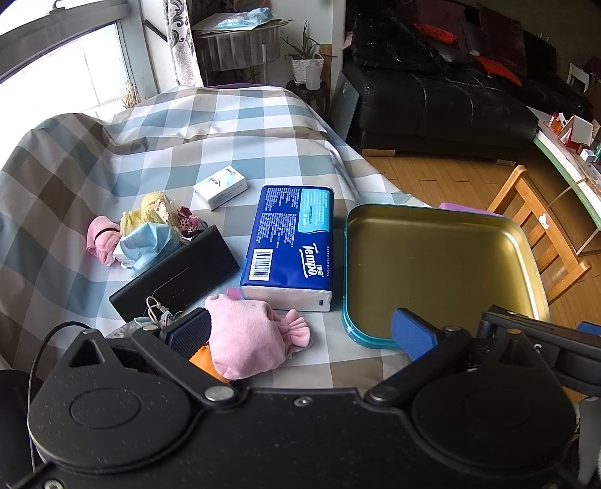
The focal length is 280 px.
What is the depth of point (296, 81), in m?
1.079
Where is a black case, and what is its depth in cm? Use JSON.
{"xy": [177, 275], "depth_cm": 31.3}
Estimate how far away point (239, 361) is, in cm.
24.1
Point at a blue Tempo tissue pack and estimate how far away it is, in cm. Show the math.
Location: (293, 241)
Endpoints: (248, 248), (333, 249)
Span in the image = sqrt((333 - 248)**2 + (249 - 248)**2) = 85 px
Real span ~ 9.6 cm
Distance from the camera = focal length * real span / span in the image = 280 * 9.6 / 85 = 31.6 cm
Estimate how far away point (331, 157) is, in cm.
52.2
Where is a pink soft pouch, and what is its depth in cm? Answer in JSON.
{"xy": [244, 342], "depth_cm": 24.7}
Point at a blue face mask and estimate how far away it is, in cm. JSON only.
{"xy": [147, 245], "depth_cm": 30.5}
